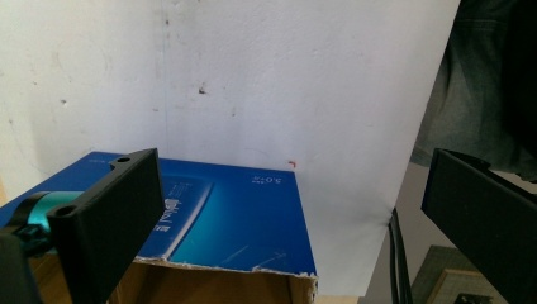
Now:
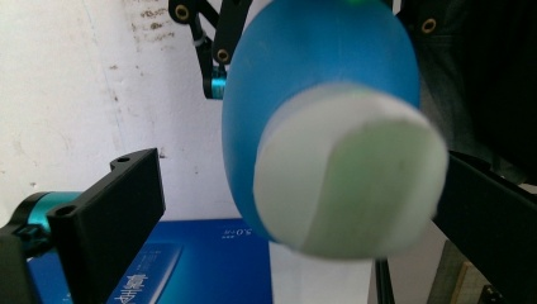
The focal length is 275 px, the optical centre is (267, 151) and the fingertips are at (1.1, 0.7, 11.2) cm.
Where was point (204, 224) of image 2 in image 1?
[232, 169]
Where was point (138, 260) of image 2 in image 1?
[169, 187]
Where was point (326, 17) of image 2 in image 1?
out of view
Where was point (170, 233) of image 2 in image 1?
[200, 171]
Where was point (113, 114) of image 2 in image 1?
[161, 38]
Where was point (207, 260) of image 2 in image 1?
[239, 197]
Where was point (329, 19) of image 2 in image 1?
out of view
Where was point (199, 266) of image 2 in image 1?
[232, 201]
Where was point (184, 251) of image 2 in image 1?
[215, 187]
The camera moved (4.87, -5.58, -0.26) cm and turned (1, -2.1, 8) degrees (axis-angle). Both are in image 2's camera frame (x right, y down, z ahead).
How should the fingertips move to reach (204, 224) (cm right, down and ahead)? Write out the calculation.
Match in image 1: (232, 169)
Lens distortion: small
With the camera's turn undone = (232, 169) rotated by (-1, 2.1, -8) degrees = (245, 178)
Shift in y = 178 - 224 = -46 px
Pixels from centre = 178 - 151 = 27 px
Depth = (focal length * move down - pixels from centre * move ahead) / shift = (275 * (-5.58) - 27 * (-0.26)) / (-46) = (-1534.5 - (-7.02)) / (-46) = -1527.48 / (-46) = 33.2 cm
Right of the camera: about -7.5 cm
Down from the camera: about 9.0 cm
From the fingertips = (right, down, depth) - fingertips = (-7.5, 9.0, 33.2) - (1.1, 0.7, 11.2) = (-8.6, 8.3, 22.0) cm
Between the fingers? no
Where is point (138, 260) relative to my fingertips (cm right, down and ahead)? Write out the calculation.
Match in image 1: (169, 187)
Lens distortion: small
With the camera's turn undone = (169, 187) rotated by (-1, 2.1, -8) degrees = (186, 204)
Shift in y = 204 - 260 = -56 px
Pixels from centre = 204 - 151 = 53 px
Depth = (focal length * move down - pixels from centre * move ahead) / shift = (275 * (-5.58) - 53 * (-0.26)) / (-56) = (-1534.5 - (-13.78)) / (-56) = -1520.72 / (-56) = 27.2 cm
Right of the camera = (x - centre x) * depth / focal length = (138 - 267) * 27.2 / 275 = -12.8 cm
Down from the camera = (y - centre y) * depth / focal length = (260 - 151) * 27.2 / 275 = 10.8 cm
From the fingertips = (right, down, depth) - fingertips = (-12.8, 10.8, 27.2) - (1.1, 0.7, 11.2) = (-13.9, 10.1, 16.0) cm
Between the fingers? no
